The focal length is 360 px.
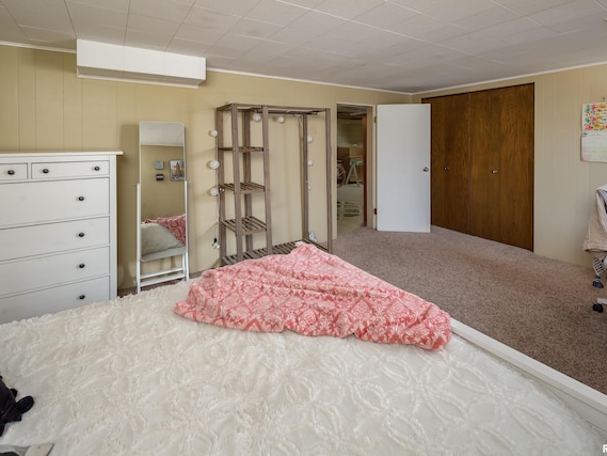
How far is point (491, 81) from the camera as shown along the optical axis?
4.61 metres

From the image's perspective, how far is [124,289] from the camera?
3.34 m

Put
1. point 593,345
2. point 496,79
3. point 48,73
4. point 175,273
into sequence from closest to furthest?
1. point 593,345
2. point 48,73
3. point 175,273
4. point 496,79

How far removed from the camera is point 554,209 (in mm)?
4168

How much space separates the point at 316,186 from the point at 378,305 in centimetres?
322

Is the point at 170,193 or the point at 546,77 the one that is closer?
the point at 170,193

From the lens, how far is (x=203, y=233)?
3779mm

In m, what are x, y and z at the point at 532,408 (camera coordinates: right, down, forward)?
(0.66, 0.52, 1.05)

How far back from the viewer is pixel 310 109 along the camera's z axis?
3745 millimetres

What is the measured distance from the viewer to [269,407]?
1069 mm

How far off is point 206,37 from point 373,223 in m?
3.76

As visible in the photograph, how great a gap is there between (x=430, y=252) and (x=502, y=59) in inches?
85.3

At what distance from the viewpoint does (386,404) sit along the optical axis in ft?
3.54

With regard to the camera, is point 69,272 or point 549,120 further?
point 549,120

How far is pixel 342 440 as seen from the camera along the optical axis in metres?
0.95

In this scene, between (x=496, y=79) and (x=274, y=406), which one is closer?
(x=274, y=406)

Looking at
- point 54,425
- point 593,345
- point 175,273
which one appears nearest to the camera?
point 54,425

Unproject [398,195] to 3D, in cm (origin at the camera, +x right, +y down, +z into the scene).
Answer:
(142, -48, 542)

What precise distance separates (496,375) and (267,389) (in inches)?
29.8

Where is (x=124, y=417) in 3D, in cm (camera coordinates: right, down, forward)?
(-52, 55, 104)

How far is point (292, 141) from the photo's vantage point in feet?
14.3

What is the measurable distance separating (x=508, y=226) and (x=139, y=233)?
174 inches

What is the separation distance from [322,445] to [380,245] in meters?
3.97
